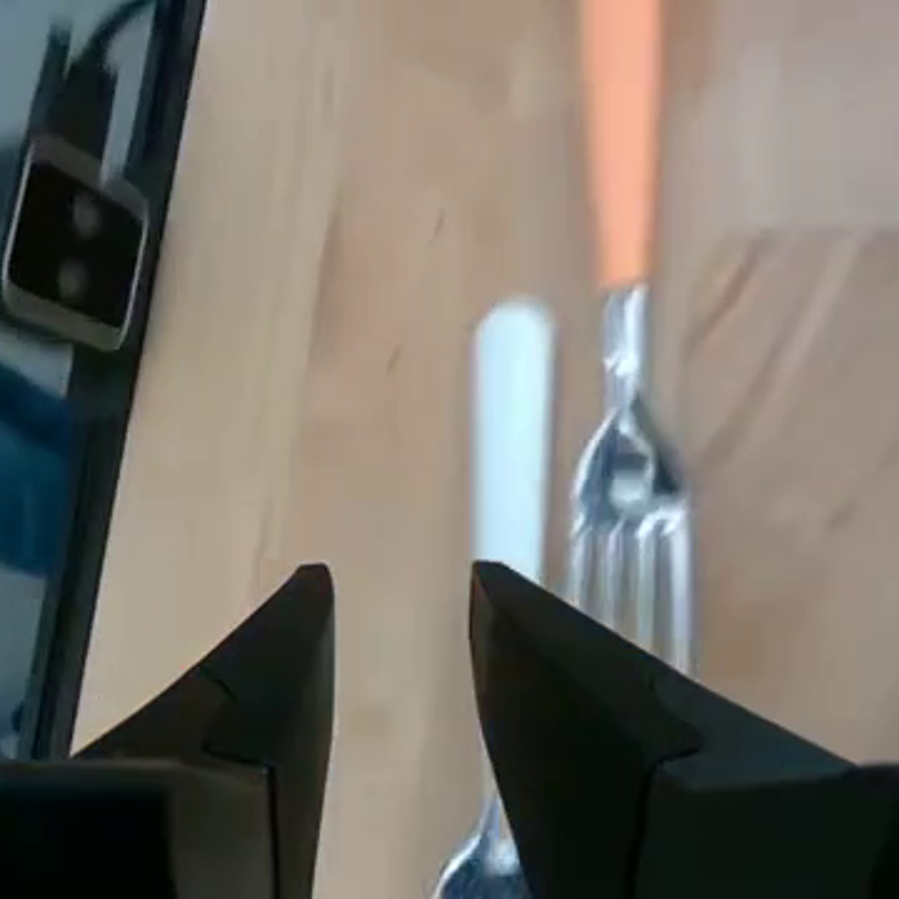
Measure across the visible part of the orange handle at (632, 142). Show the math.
Real size: about 1.4 cm
Endpoints: (590, 142), (655, 142)
Apparent size = 655 - 590 = 65 px
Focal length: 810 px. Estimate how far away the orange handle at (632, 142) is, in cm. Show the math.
Depth = focal length * real size / apparent size = 810 * 1.4 / 65 = 17.4 cm
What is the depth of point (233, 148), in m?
0.23
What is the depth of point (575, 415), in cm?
17.4
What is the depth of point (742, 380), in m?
0.16
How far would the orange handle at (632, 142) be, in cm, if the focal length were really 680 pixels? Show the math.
Depth = focal length * real size / apparent size = 680 * 1.4 / 65 = 14.6 cm
